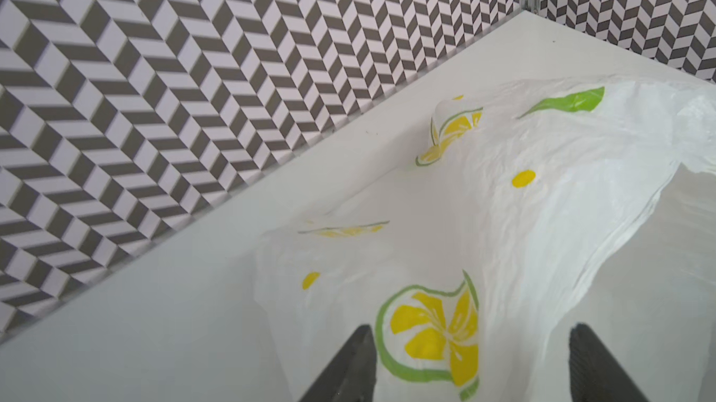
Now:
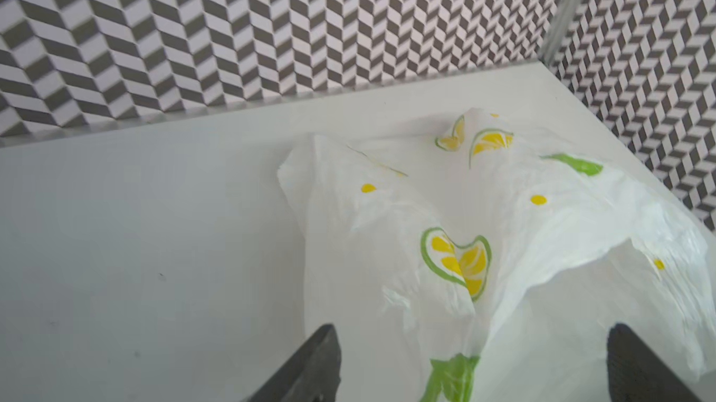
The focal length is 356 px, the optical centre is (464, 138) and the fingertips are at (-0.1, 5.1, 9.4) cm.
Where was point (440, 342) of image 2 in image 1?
out of view
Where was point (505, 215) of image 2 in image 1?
[481, 225]
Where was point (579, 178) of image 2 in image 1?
[575, 119]
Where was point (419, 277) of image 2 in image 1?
[379, 396]
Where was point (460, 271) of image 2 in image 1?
[443, 346]
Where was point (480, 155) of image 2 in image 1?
[445, 154]
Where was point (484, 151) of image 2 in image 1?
[449, 146]
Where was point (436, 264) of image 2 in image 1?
[397, 359]
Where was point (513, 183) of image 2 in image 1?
[486, 171]
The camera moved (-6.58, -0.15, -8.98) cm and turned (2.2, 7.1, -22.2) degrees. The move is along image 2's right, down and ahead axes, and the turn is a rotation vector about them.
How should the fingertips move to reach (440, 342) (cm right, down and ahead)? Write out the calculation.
Match in image 1: out of view, so can't triangulate
Depth by eye ≈ 21.1 cm
Right of the camera ≈ -1.5 cm
Down from the camera ≈ 11.3 cm
From the fingertips = (right, down, depth) - fingertips = (-1.5, 11.3, 21.1) - (-0.1, 5.1, 9.4) = (-1.4, 6.2, 11.7) cm
Would closing now pinch that exact spot? no
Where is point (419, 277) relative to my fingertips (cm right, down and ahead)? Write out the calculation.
Match in image 1: (379, 396)
Lens distortion: small
Corrected for the turn = (379, 396) rotated by (-2.2, -7.1, 22.2) degrees = (225, 368)
Disparity in x = 225 - 419 = -194 px
Pixels from centre = 225 - 464 = -239 px
Depth = (focal length * move right - pixels from centre * move ahead) / disparity = (356 * (-6.58) - (-239) * (-8.98)) / (-194) = (-2342.48 - 2146.22) / (-194) = -4488.7 / (-194) = 23.1 cm
Right of the camera ≈ -3.0 cm
Down from the camera ≈ 8.5 cm
From the fingertips = (right, down, depth) - fingertips = (-3.0, 8.5, 23.1) - (-0.1, 5.1, 9.4) = (-2.9, 3.4, 13.7) cm
Would closing now pinch that exact spot? no
